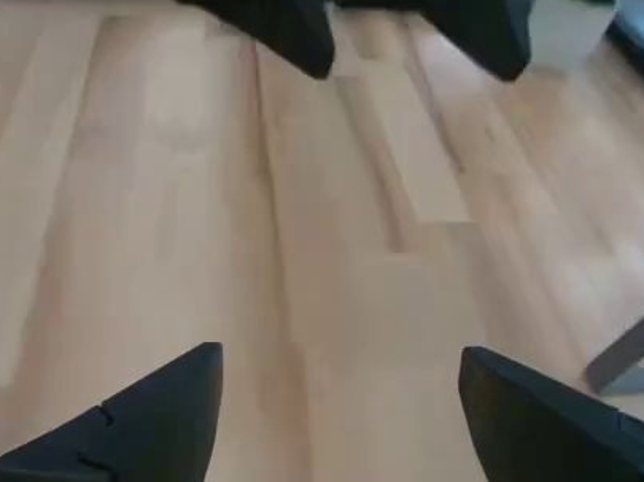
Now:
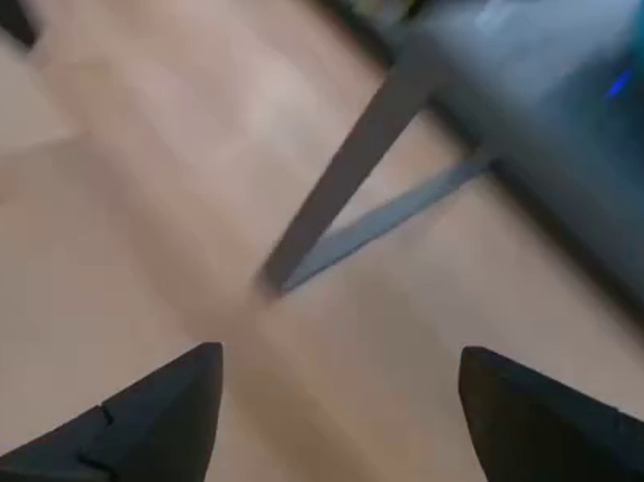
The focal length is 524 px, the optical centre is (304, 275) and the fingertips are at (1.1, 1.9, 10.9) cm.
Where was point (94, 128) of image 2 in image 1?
[487, 222]
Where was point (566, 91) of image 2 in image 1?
out of view
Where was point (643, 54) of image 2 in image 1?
out of view
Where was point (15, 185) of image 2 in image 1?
[421, 243]
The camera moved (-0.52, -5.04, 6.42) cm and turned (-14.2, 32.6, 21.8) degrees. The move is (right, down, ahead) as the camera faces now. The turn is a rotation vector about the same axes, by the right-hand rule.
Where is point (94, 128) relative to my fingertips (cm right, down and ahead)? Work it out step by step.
Match in image 1: (487, 222)
Lens distortion: small
With the camera's turn undone = (487, 222) rotated by (14.2, -32.6, -21.8) degrees = (126, 77)
Shift in y = 77 - 128 = -51 px
Pixels from centre = 77 - 275 = -198 px
Depth = (focal length * move down - pixels from centre * move ahead) / shift = (524 * (-5.04) - (-198) * 6.42) / (-51) = (-2640.96 - (-1271.16)) / (-51) = -1369.8 / (-51) = 26.9 cm
Right of the camera = (x - centre x) * depth / focal length = (94 - 304) * 26.9 / 524 = -10.8 cm
Down from the camera = (y - centre y) * depth / focal length = (128 - 275) * 26.9 / 524 = -7.5 cm
From the fingertips = (right, down, depth) - fingertips = (-10.8, -7.5, 26.9) - (1.1, 1.9, 10.9) = (-11.9, -9.4, 16.0) cm
Would closing now pinch that exact spot? no
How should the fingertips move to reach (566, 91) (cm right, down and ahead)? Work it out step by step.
Match in image 1: out of view, so can't triangulate
Depth ~ 13.5 cm
Right of the camera = (x - centre x) * depth / focal length = (566 - 304) * 13.5 / 524 = 6.8 cm
Down from the camera = (y - centre y) * depth / focal length = (91 - 275) * 13.5 / 524 = -4.7 cm
From the fingertips = (right, down, depth) - fingertips = (6.8, -4.7, 13.5) - (1.1, 1.9, 10.9) = (5.7, -6.6, 2.6) cm
Would closing now pinch that exact spot? no
